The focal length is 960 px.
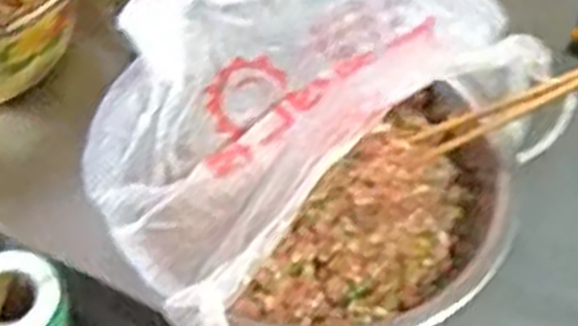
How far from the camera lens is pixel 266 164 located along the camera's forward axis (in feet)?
2.051

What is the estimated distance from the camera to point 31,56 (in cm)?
75.6

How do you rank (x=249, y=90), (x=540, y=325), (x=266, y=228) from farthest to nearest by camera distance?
(x=540, y=325), (x=249, y=90), (x=266, y=228)

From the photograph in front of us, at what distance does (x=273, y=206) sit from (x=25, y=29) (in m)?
0.250

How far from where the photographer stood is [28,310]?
65.9 centimetres

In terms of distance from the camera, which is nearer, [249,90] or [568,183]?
[249,90]

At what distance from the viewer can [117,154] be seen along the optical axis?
0.655m

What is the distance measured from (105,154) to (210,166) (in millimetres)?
87

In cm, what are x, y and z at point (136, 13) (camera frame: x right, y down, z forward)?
(-10.9, -10.6, 67.6)

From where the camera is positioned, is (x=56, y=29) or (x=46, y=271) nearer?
(x=46, y=271)

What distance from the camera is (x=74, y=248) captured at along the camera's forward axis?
811 millimetres

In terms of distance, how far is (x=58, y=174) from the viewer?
0.799 m

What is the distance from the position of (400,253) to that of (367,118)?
0.402ft

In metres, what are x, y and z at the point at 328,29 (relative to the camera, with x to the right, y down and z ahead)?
(0.029, -0.096, 0.693)

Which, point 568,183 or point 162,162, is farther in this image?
point 568,183

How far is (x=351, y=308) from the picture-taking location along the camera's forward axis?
662 mm

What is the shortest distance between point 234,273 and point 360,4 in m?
0.227

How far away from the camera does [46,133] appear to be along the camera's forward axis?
0.790 m

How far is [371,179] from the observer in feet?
2.288

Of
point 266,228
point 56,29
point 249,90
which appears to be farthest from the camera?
point 56,29

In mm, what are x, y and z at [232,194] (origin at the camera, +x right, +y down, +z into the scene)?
(-37, 20, 622)

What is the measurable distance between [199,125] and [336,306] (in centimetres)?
15.6

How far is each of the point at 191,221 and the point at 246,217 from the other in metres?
0.036
